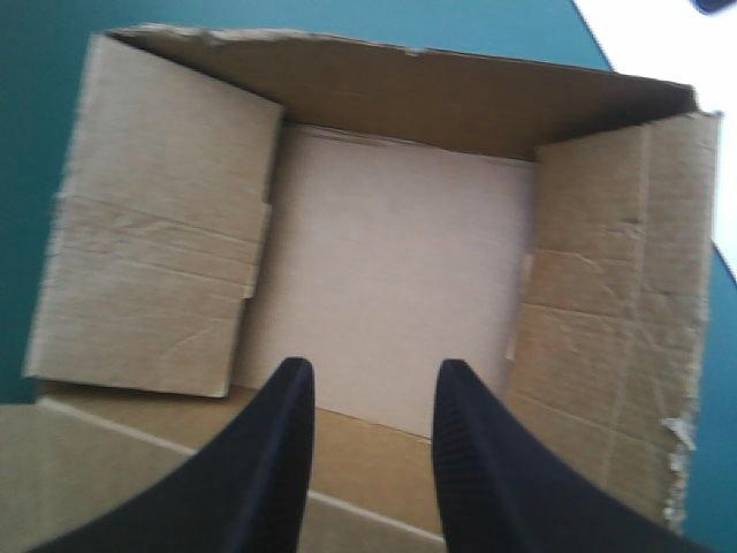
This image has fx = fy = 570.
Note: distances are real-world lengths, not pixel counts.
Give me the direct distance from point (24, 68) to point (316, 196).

About 260 millimeters, straight-line.

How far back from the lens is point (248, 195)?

About 318 millimeters from the camera.

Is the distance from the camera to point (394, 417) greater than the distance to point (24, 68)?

No

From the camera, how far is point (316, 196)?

It's roughly 364 millimeters from the lens.

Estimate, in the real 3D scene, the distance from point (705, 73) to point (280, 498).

Around 356 millimeters.

